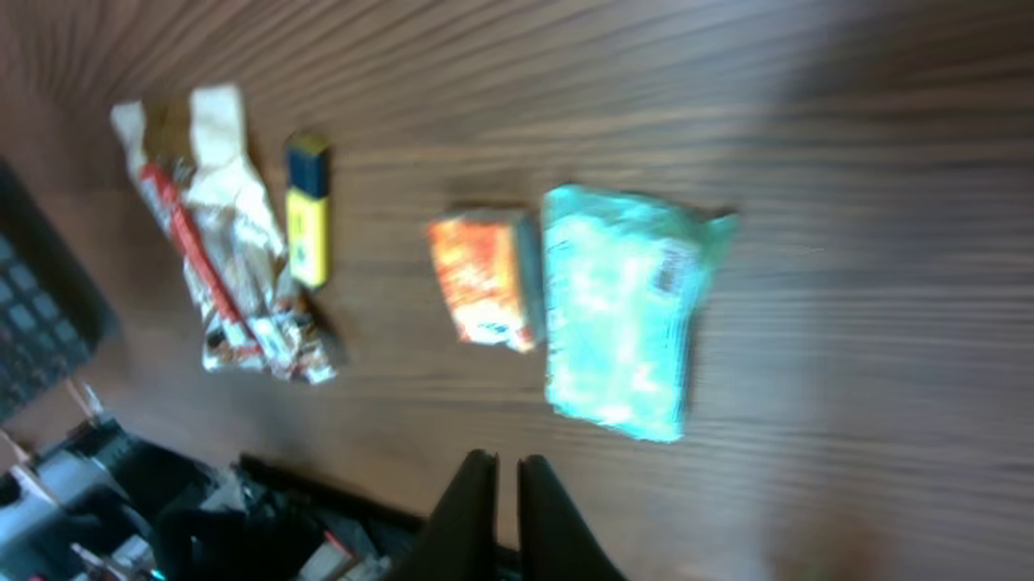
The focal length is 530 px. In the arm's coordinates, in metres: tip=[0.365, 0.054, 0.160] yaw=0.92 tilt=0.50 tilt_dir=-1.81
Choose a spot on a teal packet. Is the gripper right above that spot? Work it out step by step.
Teal packet: pixel (634, 247)
Where the gripper would land: (692, 165)
Gap right in the picture ≈ -0.016 m
Gap up in the picture ≈ -0.036 m
Picture right, in the arm's axes = (cos(yaw), sin(yaw)) = (cos(0.92), sin(0.92)) = (0.606, 0.796)
Picture up, in the arm's axes = (-sin(yaw), cos(yaw)) = (-0.796, 0.606)
Move = gap right × picture right + gap up × picture up = -0.016 × (0.606, 0.796) + (-0.036) × (-0.796, 0.606) = (0.019, -0.035) m
Target = tip + move = (0.365, 0.054) + (0.019, -0.035) = (0.384, 0.019) m
Length of the move = √(0.019² + (-0.035)²) = 0.040 m
Lined up (within 0.02 m)? 0.040 ≥ 0.02, so no
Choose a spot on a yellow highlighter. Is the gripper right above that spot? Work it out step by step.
Yellow highlighter: pixel (307, 146)
Where the gripper would land: (692, 165)
Gap right in the picture ≈ -0.211 m
Gap up in the picture ≈ -0.025 m (measured in the arm's xy plane; from this camera angle, the point appears above the landing spot)
Picture right, in the arm's axes = (cos(yaw), sin(yaw)) = (cos(0.92), sin(0.92)) = (0.606, 0.796)
Picture up, in the arm's axes = (-sin(yaw), cos(yaw)) = (-0.796, 0.606)
Move = gap right × picture right + gap up × picture up = -0.211 × (0.606, 0.796) + (-0.025) × (-0.796, 0.606) = (-0.108, -0.183) m
Target = tip + move = (0.365, 0.054) + (-0.108, -0.183) = (0.257, -0.129) m
Length of the move = √((-0.108)² + (-0.183)²) = 0.212 m
Lined up (within 0.02 m)? 0.212 ≥ 0.02, so no
